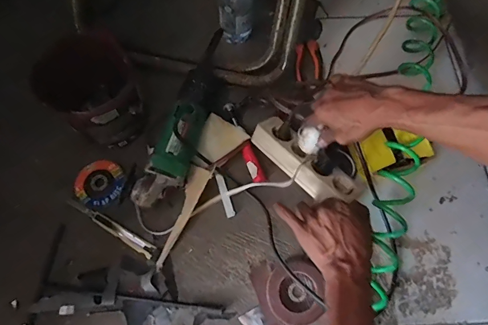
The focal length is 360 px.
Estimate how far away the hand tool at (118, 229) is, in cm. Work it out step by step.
Opposite edges: (71, 199), (155, 256)
Physical size across the view: about 16.9 cm
Size in pixels = sqrt((155 - 71)^2 + (256 - 199)^2) = 102 px
Depth = focal length * physical size / size in pixels = 360 * 16.9 / 102 = 59.6 cm
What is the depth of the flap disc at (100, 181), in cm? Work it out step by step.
Opposite edges: (73, 184), (125, 184)
Physical size across the view: about 8.9 cm
Size in pixels = 125 - 73 = 52 px
Depth = focal length * physical size / size in pixels = 360 * 8.9 / 52 = 61.6 cm
